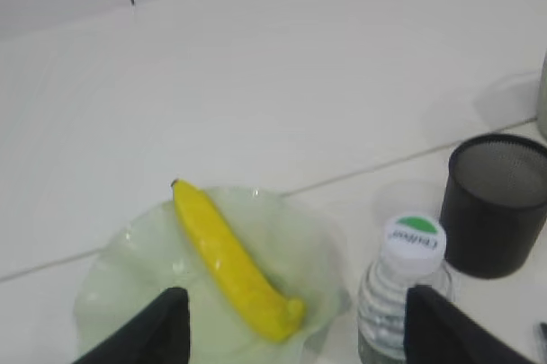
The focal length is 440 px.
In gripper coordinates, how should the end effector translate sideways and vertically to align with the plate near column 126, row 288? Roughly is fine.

0.15 meters left, then 0.14 meters down

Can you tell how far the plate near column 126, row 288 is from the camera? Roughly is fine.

0.40 meters

